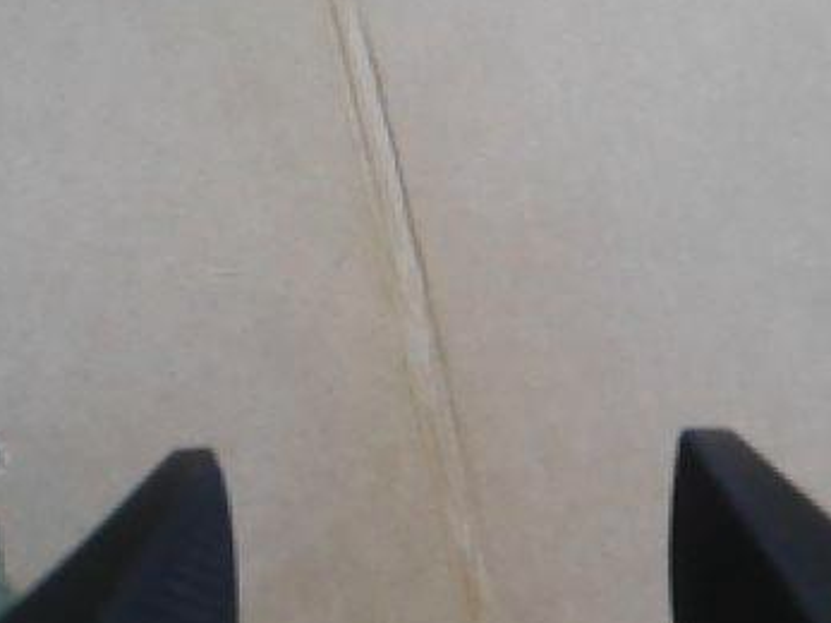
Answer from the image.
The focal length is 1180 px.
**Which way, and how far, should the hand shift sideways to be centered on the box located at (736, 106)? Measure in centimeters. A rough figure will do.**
Probably 7 cm to the right.

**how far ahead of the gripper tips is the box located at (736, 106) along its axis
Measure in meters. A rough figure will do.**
0.17 m.

